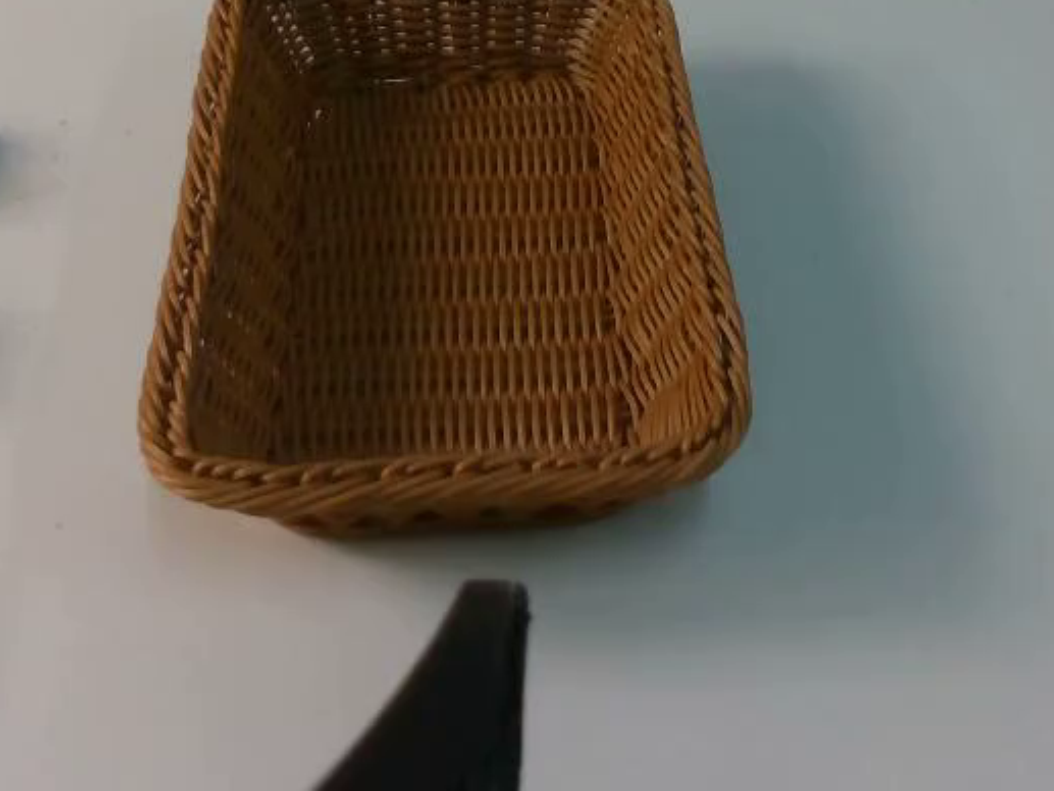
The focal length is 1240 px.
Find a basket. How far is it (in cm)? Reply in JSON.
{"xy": [447, 480], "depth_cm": 39.8}
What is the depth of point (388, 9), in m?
0.58
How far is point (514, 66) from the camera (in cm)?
61.2
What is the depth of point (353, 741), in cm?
40.1
